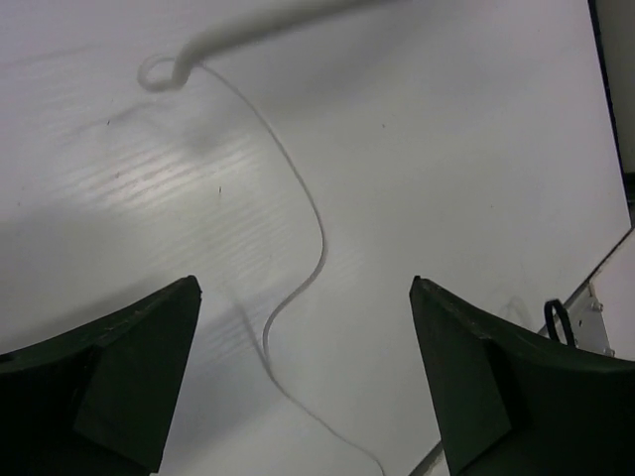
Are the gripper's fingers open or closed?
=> Open
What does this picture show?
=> Two dark gripper fingers are above a pale, flat surface with a thin, light-coloured cord lying across it and a blurry pale object at the top.
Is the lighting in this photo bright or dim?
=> Fairly dim
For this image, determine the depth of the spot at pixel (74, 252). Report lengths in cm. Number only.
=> 17.5
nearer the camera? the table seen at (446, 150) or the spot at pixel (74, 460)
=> spot at pixel (74, 460)
